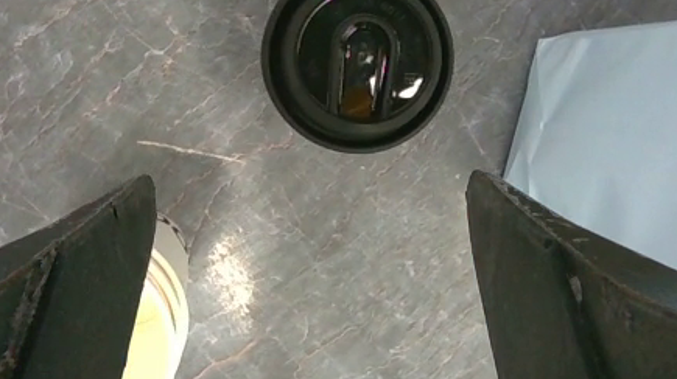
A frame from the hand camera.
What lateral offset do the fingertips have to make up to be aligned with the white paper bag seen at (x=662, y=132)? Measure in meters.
Probably 0.149 m right.
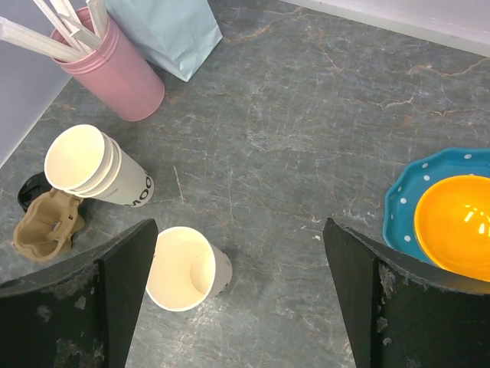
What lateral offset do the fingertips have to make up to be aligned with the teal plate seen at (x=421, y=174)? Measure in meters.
Probably 0.235 m right.
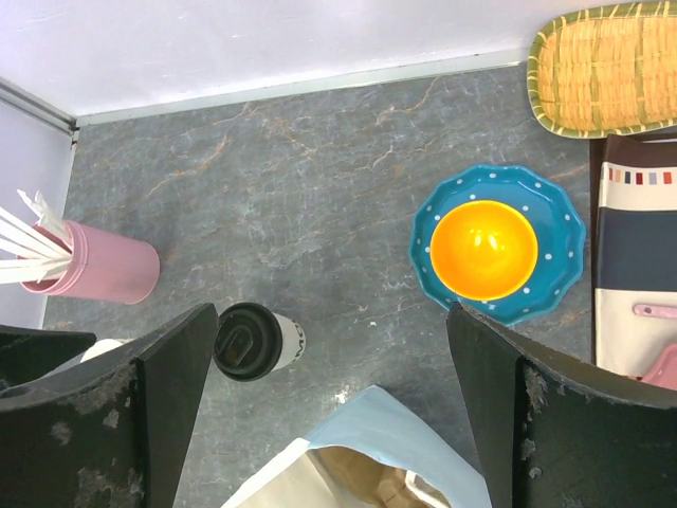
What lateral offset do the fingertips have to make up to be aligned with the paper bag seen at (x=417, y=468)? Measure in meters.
Probably 0.052 m right.
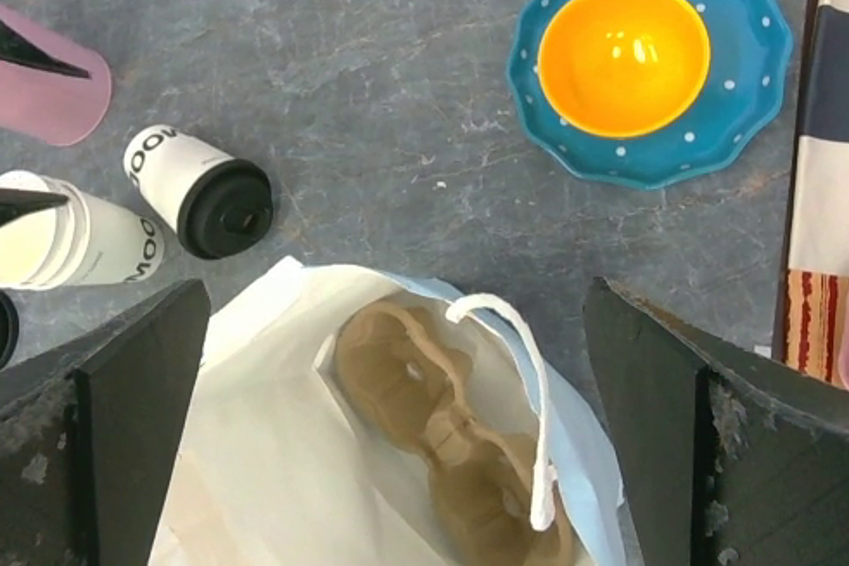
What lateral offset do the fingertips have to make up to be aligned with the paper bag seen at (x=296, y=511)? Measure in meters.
Probably 0.059 m left.
